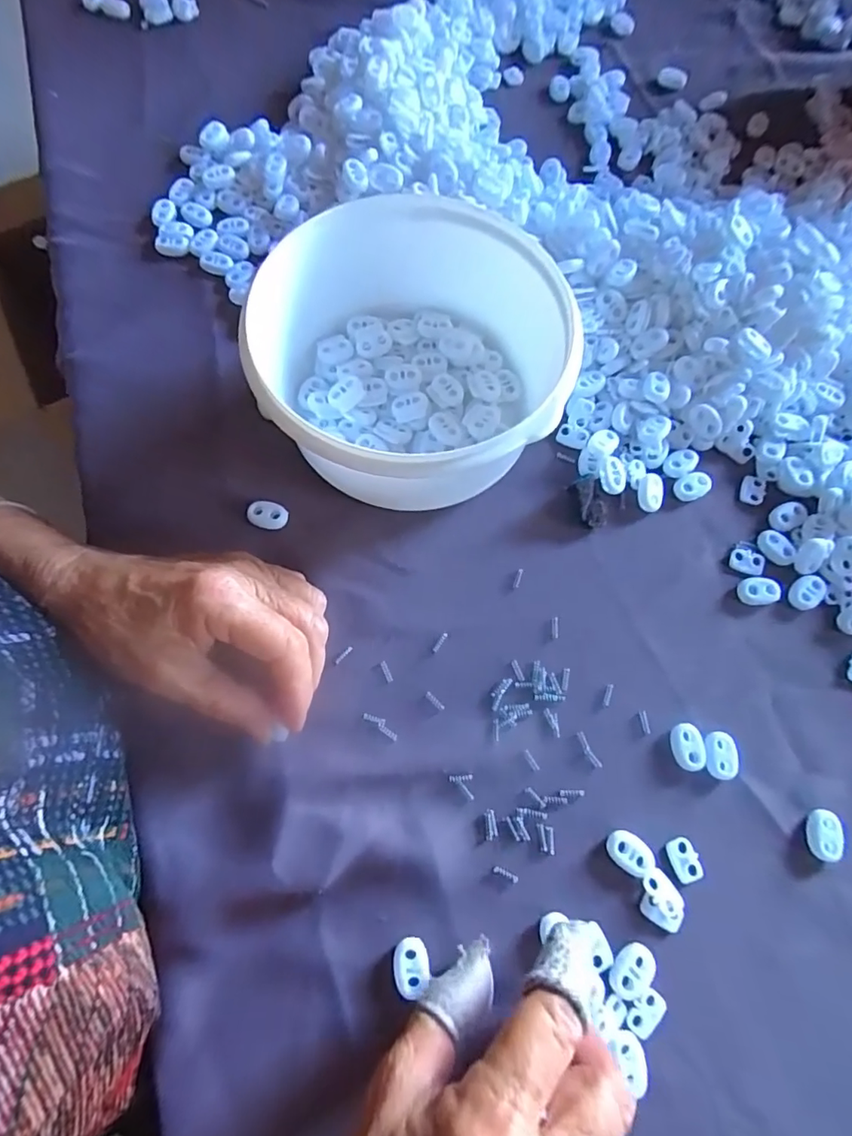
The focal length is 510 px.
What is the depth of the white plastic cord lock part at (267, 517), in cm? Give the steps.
Edges: (246, 515), (289, 515)
True size ≈ 2.4 cm
Size in the image = 289 − 246 = 43 px
Distance from the camera = focal length × true size ÷ size in the image = 510 × 2.4 ÷ 43 = 28.5 cm
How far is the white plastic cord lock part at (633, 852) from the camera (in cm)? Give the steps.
Edges: (610, 834), (649, 872)
True size ≈ 2.6 cm
Size in the image = √((649 − 610)² + (872 − 834)²) = 54 px
Distance from the camera = focal length × true size ÷ size in the image = 510 × 2.6 ÷ 54 = 24.6 cm
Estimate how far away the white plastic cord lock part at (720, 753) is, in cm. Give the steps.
Edges: (721, 731), (723, 781)
True size ≈ 2.5 cm
Size in the image = √((723 − 721)² + (781 − 731)²) = 50 px
Distance from the camera = focal length × true size ÷ size in the image = 510 × 2.5 ÷ 50 = 25.5 cm
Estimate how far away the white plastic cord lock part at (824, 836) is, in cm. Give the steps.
Edges: (824, 809), (824, 863)
True size ≈ 2.6 cm
Size in the image = 863 − 809 = 54 px
Distance from the camera = focal length × true size ÷ size in the image = 510 × 2.6 ÷ 54 = 24.6 cm
